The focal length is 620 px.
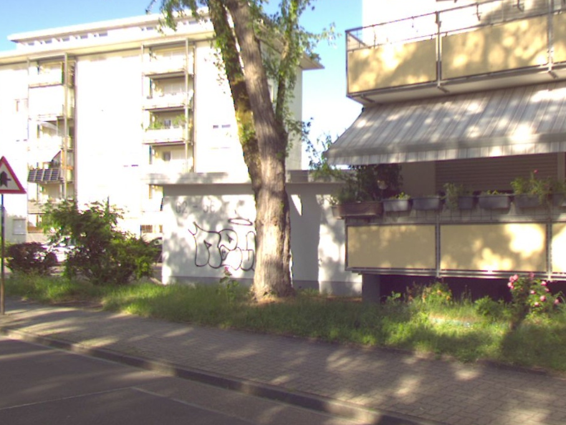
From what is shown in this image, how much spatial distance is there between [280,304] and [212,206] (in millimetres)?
5536

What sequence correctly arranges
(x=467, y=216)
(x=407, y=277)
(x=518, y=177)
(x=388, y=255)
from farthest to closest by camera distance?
1. (x=407, y=277)
2. (x=518, y=177)
3. (x=388, y=255)
4. (x=467, y=216)

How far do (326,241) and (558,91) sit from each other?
6.35m

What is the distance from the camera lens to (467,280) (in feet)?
34.3

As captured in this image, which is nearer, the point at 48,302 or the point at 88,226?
the point at 48,302

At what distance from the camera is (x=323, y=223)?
1365 cm

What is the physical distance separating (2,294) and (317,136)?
32.9 feet

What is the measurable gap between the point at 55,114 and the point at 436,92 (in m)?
51.9

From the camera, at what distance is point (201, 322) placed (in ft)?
33.4

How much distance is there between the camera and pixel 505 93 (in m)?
8.84

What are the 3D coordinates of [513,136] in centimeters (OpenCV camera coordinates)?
(294, -93, 774)

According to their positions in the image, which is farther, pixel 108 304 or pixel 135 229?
pixel 135 229

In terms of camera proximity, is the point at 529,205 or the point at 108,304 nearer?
the point at 529,205

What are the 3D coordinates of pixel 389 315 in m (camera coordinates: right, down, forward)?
(1.51, 1.40, 8.60)

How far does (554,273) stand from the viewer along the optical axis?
8057mm

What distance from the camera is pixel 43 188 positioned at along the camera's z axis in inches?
2331

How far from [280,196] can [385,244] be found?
2.95 meters

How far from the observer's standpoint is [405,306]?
8911mm

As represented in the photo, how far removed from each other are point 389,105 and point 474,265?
9.82ft

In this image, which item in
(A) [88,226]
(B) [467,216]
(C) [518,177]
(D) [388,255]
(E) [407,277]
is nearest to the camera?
(B) [467,216]

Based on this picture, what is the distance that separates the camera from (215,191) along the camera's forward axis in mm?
14997

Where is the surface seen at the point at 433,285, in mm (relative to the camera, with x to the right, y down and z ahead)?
(2222, 1040, 8988)

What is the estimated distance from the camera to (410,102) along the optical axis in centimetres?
988
